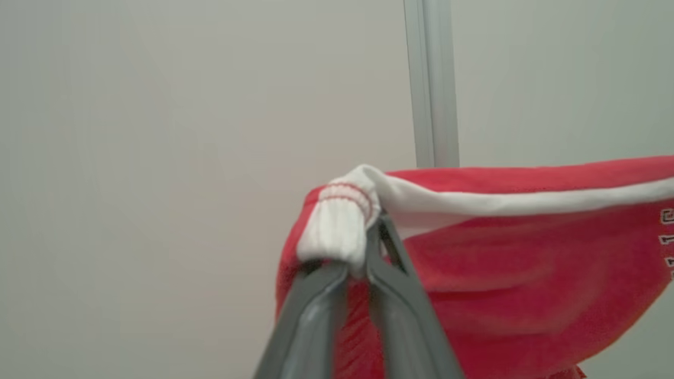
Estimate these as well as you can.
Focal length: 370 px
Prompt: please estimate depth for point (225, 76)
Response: 34.1 centimeters.

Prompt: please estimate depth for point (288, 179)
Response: 37.3 centimeters.

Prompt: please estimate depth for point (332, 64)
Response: 37.8 centimeters.

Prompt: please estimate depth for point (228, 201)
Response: 35.0 centimeters.

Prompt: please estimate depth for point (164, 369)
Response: 33.3 centimeters.

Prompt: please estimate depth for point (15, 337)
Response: 28.4 centimeters.

